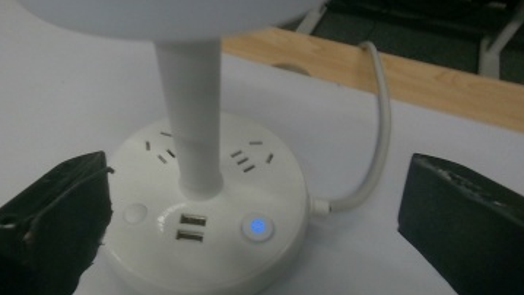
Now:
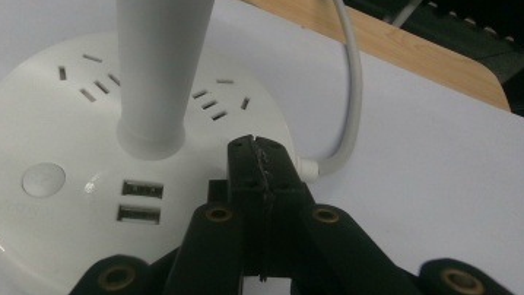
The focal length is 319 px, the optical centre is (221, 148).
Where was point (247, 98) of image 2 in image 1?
[271, 154]
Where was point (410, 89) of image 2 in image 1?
[447, 131]
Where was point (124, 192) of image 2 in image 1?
[181, 221]
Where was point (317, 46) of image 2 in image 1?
[351, 100]
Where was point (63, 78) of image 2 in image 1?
[148, 149]
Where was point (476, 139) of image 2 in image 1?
out of view
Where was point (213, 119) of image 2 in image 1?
[244, 171]
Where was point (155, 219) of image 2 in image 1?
[199, 240]
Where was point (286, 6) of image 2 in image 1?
[330, 65]
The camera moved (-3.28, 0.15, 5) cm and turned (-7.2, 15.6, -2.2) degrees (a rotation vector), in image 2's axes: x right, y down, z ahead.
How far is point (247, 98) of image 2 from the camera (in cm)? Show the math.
In image 1: (271, 154)
Lens distortion: small
With the camera's turn undone = (271, 154) rotated by (7.2, -15.6, 2.2) degrees = (184, 114)
Shift in x = 184 − 247 = -63 px
Pixels from centre = 184 − 221 = -37 px
Depth = (focal length × move right − pixels from centre × move ahead) ÷ shift = (319 × (-3.28) − (-37) × 5) ÷ (-63) = (-1046.32 − (-185)) ÷ (-63) = -861.32 ÷ (-63) = 13.7 cm
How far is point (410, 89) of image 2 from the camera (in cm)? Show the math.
In image 1: (447, 131)
Lens distortion: small
With the camera's turn undone = (447, 131) rotated by (7.2, -15.6, 2.2) degrees = (338, 101)
Shift in x = 338 − 410 = -72 px
Pixels from centre = 338 − 221 = 117 px
Depth = (focal length × move right − pixels from centre × move ahead) ÷ shift = (319 × (-3.28) − 117 × 5) ÷ (-72) = (-1046.32 − 585) ÷ (-72) = -1631.32 ÷ (-72) = 22.7 cm
